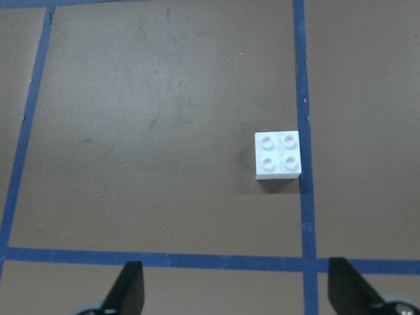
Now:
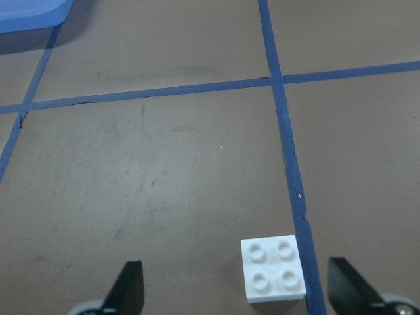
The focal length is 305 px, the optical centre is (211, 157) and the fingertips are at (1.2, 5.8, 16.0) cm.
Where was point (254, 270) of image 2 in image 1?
[264, 155]
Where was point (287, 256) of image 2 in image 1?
[290, 146]
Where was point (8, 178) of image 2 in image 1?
[48, 72]
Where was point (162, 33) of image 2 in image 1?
out of view
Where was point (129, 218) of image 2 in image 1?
[161, 112]
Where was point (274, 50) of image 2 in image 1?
out of view
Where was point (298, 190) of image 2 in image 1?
[304, 96]
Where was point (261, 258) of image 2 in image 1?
[270, 146]
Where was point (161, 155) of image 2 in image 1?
[187, 58]
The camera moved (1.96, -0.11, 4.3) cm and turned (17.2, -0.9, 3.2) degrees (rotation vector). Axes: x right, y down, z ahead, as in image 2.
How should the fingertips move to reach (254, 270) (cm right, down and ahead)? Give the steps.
Match in image 1: (264, 155)
Lens distortion: small
Without the rotation = (264, 155) rotated by (-17.2, 0.9, -3.2) degrees = (274, 246)
Parallax in y = 246 - 270 = -24 px
Pixels from centre = 246 - 157 = 89 px
Depth = (focal length * move down - pixels from centre * move ahead) / parallax = (305 * (-0.11) - 89 * 4.3) / (-24) = (-33.55 - 382.7) / (-24) = -416.25 / (-24) = 17.3 cm
Right of the camera = (x - centre x) * depth / focal length = (254 - 211) * 17.3 / 305 = 2.4 cm
Down from the camera = (y - centre y) * depth / focal length = (270 - 157) * 17.3 / 305 = 6.4 cm
From the fingertips = (right, down, depth) - fingertips = (2.4, 6.4, 17.3) - (1.2, 5.8, 16.0) = (1.2, 0.6, 1.3) cm
Between the fingers? maybe
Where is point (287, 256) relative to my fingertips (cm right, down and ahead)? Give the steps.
Match in image 1: (290, 146)
Lens distortion: small
Without the rotation = (290, 146) rotated by (-17.2, 0.9, -3.2) degrees = (300, 235)
Parallax in y = 235 - 256 = -21 px
Pixels from centre = 235 - 157 = 78 px
Depth = (focal length * move down - pixels from centre * move ahead) / parallax = (305 * (-0.11) - 78 * 4.3) / (-21) = (-33.55 - 335.4) / (-21) = -368.95 / (-21) = 17.6 cm
Right of the camera = (x - centre x) * depth / focal length = (287 - 211) * 17.6 / 305 = 4.4 cm
Down from the camera = (y - centre y) * depth / focal length = (256 - 157) * 17.6 / 305 = 5.7 cm
From the fingertips = (right, down, depth) - fingertips = (4.4, 5.7, 17.6) - (1.2, 5.8, 16.0) = (3.2, -0.1, 1.6) cm
Between the fingers? maybe
